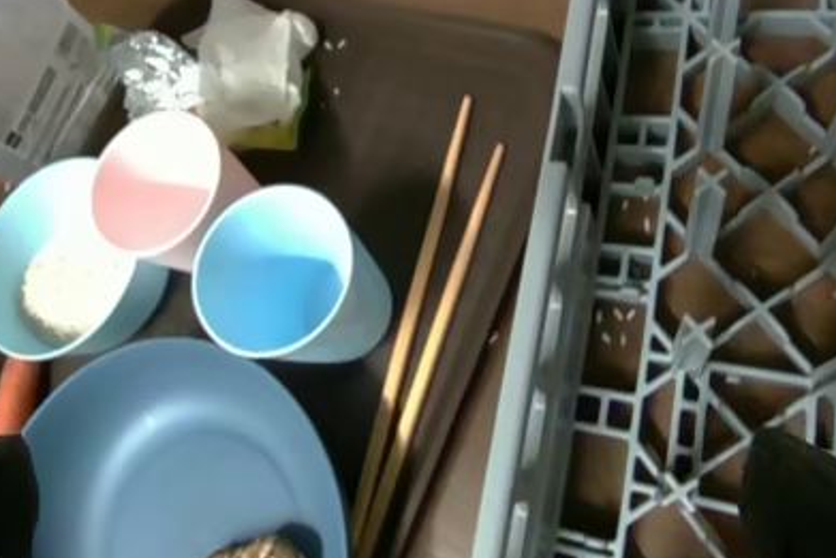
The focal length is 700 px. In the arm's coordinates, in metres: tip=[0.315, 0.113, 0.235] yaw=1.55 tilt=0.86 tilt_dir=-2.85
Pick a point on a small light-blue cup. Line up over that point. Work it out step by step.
Small light-blue cup: at (289, 283)
Going straight down, the gripper lands at: (573, 503)
Error right in the picture ≈ -0.130 m
Error up in the picture ≈ 0.105 m
Picture right, in the arm's axes = (cos(yaw), sin(yaw)) = (cos(1.55), sin(1.55)) = (0.021, 1.000)
Picture up, in the arm's axes = (-sin(yaw), cos(yaw)) = (-1.000, 0.021)
Move = error right × picture right + error up × picture up = -0.130 × (0.021, 1.000) + 0.105 × (-1.000, 0.021) = (-0.108, -0.128) m
Target = tip + move = (0.315, 0.113) + (-0.108, -0.128) = (0.207, -0.015) m
Length of the move = √((-0.108)² + (-0.128)²) = 0.167 m
Lined up before the move (within 0.02 m)? 0.167 ≥ 0.02, so no
